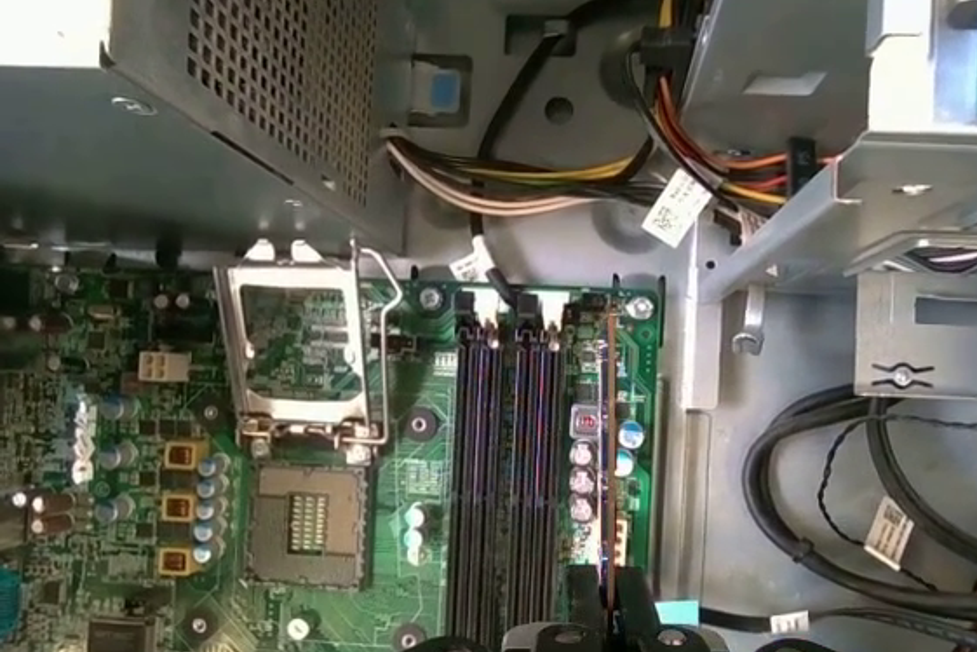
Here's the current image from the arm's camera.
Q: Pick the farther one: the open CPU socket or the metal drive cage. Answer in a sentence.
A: When the open CPU socket and the metal drive cage are compared by camera distance, the farther is the open CPU socket.
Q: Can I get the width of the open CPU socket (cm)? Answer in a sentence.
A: The real-world width of the open CPU socket is close to 4.0 centimeters.
